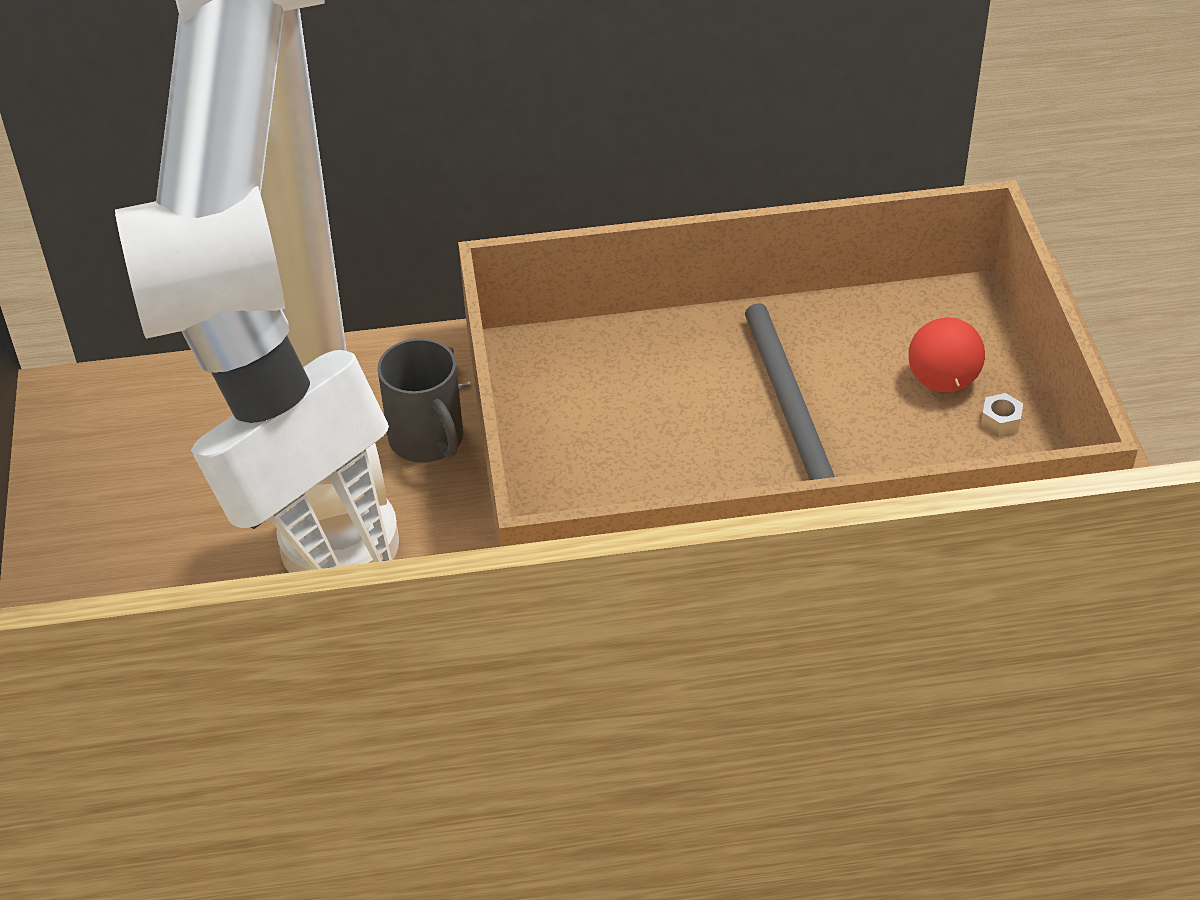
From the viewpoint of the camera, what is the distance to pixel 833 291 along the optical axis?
216.2 centimetres

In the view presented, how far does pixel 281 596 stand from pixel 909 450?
2.736 feet

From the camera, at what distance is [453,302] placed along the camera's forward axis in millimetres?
2592

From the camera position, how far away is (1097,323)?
10.200ft

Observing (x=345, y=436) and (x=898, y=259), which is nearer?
(x=345, y=436)

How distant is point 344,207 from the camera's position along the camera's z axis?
2.451 m

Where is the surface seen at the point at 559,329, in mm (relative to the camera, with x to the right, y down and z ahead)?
(-44, -131, 2131)

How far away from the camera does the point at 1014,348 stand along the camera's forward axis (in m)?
2.095

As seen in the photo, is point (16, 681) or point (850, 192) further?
point (850, 192)

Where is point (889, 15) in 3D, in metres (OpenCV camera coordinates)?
(0.347, -0.521, 2.356)

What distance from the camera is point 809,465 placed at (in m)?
1.959

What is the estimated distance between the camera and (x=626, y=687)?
1.503 meters

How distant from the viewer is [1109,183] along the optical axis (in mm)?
3342

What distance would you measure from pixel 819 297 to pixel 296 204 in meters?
0.817

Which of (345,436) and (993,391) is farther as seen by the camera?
(993,391)

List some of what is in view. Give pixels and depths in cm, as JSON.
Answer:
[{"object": "mug", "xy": [424, 412], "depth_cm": 195.5}]

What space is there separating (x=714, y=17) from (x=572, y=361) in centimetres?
50.2

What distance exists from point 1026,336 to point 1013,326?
0.094 ft
